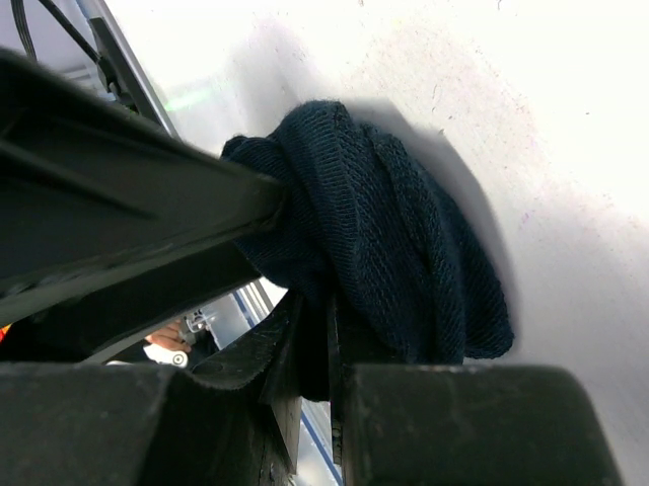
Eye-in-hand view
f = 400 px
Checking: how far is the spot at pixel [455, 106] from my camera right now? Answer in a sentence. The spot at pixel [455, 106] sits about 79 mm away.
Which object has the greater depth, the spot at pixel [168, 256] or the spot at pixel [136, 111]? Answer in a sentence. I think the spot at pixel [136, 111].
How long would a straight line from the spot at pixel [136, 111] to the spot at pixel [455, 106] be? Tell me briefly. Approximately 331 mm.
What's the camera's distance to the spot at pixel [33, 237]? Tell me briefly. Estimated at 91 mm.
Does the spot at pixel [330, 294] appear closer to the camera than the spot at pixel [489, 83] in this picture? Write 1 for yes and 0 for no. 0
